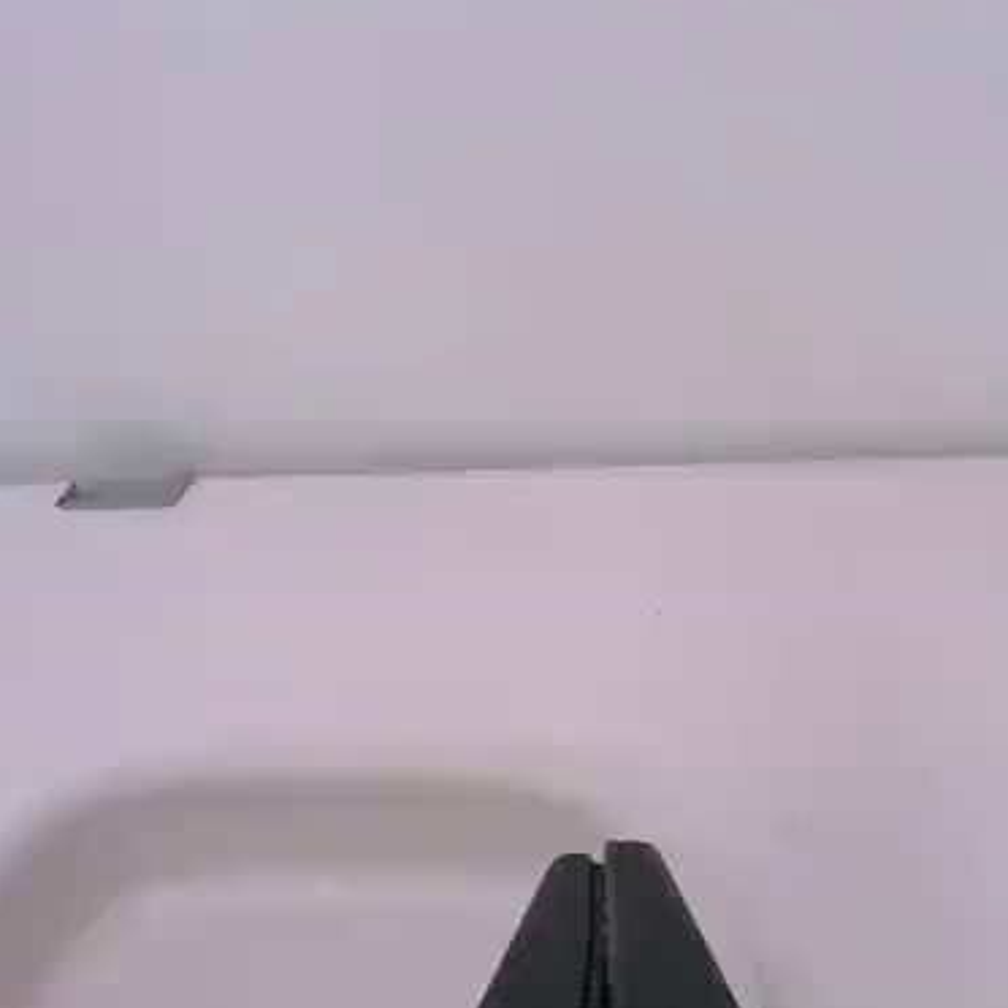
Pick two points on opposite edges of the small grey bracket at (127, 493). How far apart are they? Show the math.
True size ≈ 6.7 cm
Opposite edges: (57, 498), (187, 489)
Apparent size = √((187 − 57)² + (498 − 489)²) = 130 px
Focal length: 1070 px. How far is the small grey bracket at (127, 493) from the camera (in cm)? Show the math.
Depth = focal length × true size ÷ apparent size = 1070 × 6.7 ÷ 130 = 55.1 cm
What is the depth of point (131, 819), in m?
0.324
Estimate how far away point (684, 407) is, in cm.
58.3
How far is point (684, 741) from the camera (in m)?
0.393
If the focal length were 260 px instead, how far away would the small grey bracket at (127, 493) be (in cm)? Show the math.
Depth = focal length × true size ÷ apparent size = 260 × 6.7 ÷ 130 = 13.4 cm
